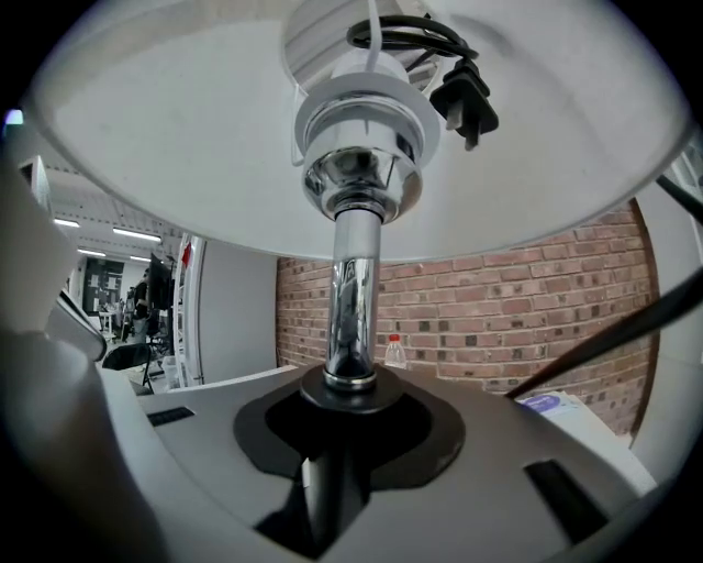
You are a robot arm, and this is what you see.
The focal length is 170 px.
How far into the scene is the point at (405, 332), counting from the camera?
Answer:
64.2 centimeters
How far from the camera would you say the point at (433, 276) is?
Answer:
60.9 centimeters
Length of the straight line joining the point at (405, 332) and the point at (462, 353)?
Answer:
23.3 centimeters
Find the depth of the point at (462, 353).
Answer:
51.3 centimeters
how far between the point at (502, 341) and the point at (454, 305)
Answer:
22.1 centimeters
